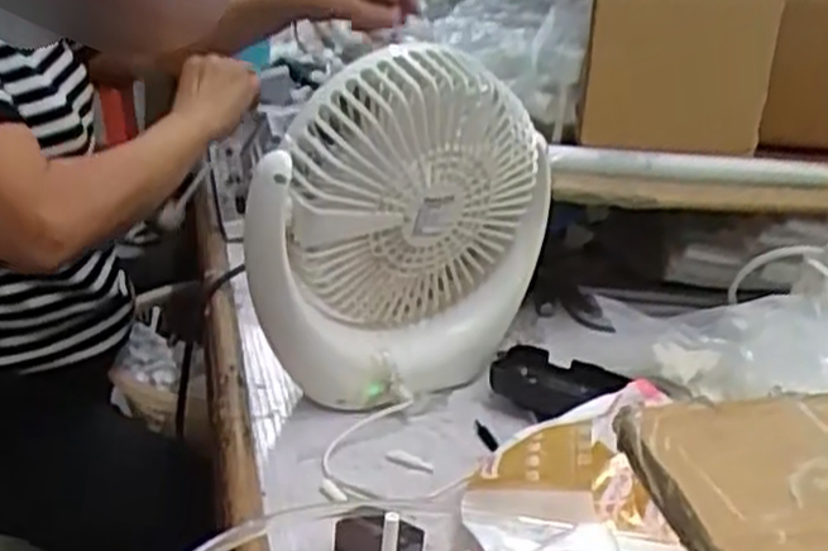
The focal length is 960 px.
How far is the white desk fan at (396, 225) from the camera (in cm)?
59.6
